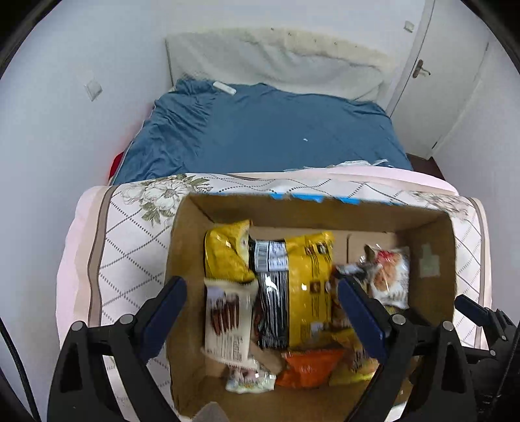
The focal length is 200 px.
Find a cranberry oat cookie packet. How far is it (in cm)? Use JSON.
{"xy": [388, 276], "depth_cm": 23.5}
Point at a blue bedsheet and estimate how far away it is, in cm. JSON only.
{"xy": [260, 136], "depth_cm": 88.5}
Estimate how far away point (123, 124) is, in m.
0.707
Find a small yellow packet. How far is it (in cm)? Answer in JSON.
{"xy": [227, 256], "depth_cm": 22.3}
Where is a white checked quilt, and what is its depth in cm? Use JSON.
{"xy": [130, 240], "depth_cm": 27.8}
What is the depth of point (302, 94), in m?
1.089
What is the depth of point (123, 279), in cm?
25.0
